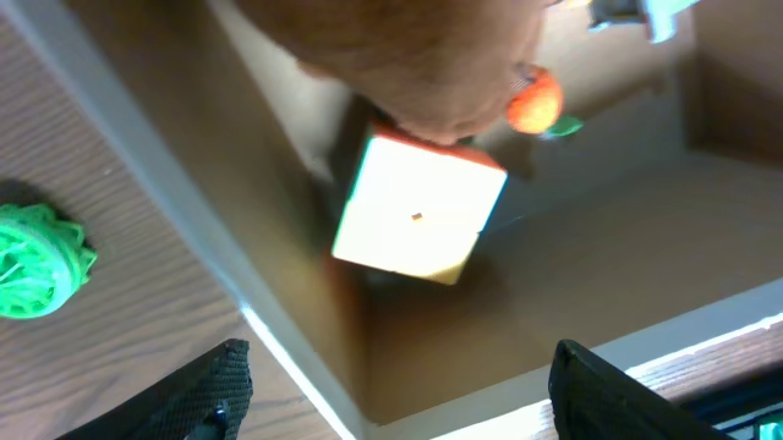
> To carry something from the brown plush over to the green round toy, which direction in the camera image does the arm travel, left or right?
left
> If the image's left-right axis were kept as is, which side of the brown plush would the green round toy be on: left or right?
left
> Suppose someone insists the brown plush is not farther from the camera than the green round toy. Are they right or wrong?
right
